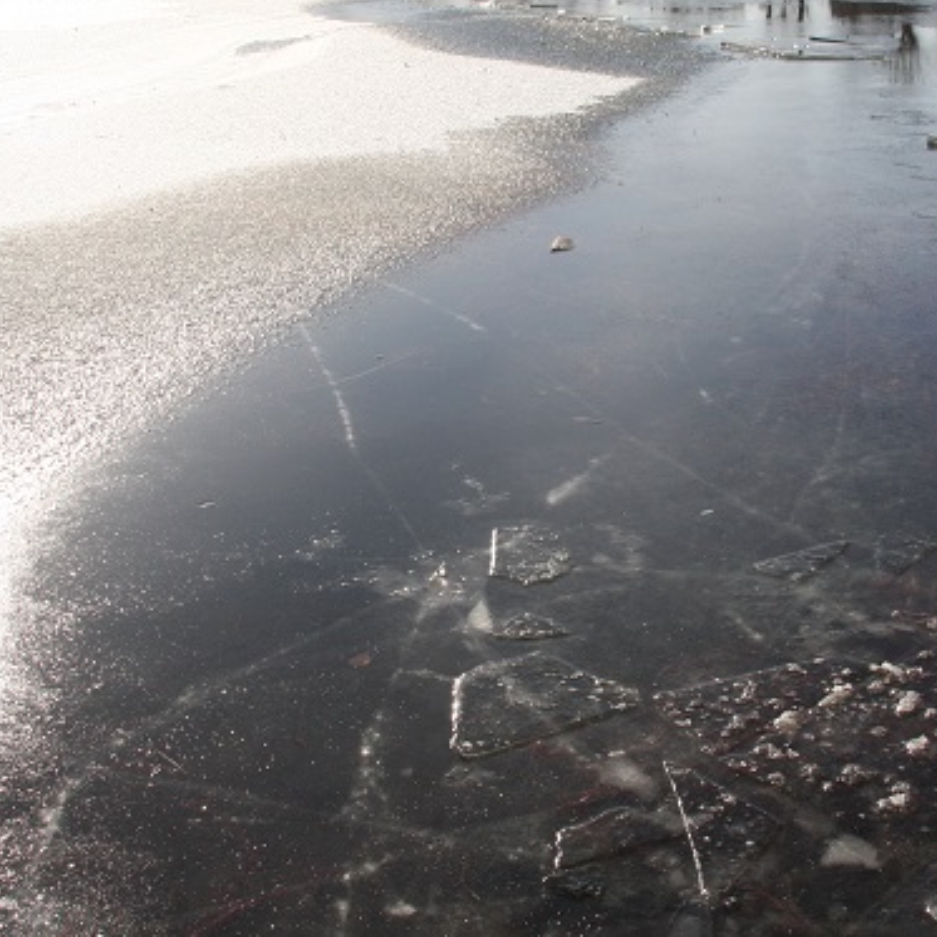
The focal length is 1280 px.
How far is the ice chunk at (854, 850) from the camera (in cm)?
230.5
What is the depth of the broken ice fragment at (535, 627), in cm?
300.4
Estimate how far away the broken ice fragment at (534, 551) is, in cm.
329.9
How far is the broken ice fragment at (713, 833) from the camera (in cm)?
236.5
